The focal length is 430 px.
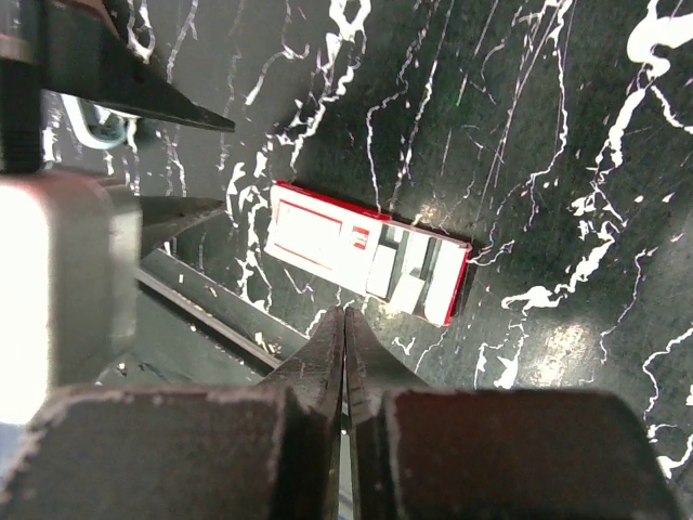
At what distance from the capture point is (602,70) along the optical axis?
149mm

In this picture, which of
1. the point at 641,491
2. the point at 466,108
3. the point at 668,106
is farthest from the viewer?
the point at 466,108

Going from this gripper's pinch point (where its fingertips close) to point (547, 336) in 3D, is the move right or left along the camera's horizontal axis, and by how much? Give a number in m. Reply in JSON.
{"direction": "right", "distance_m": 0.085}

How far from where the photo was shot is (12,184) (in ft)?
0.200

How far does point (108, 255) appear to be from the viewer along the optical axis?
0.248ft

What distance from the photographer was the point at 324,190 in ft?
0.731

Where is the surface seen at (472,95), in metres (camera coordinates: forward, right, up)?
(0.174, 0.050, 0.070)

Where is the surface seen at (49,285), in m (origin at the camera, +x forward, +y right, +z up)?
(0.064, -0.046, -0.003)

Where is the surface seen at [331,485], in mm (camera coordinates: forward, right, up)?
(63, -3, -33)

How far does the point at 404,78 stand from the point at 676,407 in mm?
172

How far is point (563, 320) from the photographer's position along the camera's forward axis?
174mm

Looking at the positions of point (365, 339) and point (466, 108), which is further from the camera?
point (466, 108)

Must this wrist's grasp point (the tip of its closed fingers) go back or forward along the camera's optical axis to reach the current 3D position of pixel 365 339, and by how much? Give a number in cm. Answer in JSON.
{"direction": "back", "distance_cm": 4.0}

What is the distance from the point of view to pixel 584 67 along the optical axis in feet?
0.499

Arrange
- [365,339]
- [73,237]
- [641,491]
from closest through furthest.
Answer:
1. [641,491]
2. [73,237]
3. [365,339]

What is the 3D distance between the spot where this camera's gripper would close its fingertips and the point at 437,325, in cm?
7.1

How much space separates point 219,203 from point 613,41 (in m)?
0.184

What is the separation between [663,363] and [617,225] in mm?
55

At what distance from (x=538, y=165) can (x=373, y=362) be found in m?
0.118

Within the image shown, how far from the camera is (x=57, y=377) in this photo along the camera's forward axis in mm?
70

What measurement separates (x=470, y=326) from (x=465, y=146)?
81 mm

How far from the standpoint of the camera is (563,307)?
173 mm

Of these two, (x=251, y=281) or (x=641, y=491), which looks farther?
(x=251, y=281)

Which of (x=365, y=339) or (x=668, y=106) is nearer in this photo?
(x=365, y=339)

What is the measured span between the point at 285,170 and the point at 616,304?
17.0 cm

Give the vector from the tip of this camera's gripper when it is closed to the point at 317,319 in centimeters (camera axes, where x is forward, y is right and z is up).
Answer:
(9.5, -1.7, -1.2)

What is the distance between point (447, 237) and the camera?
19.2 centimetres
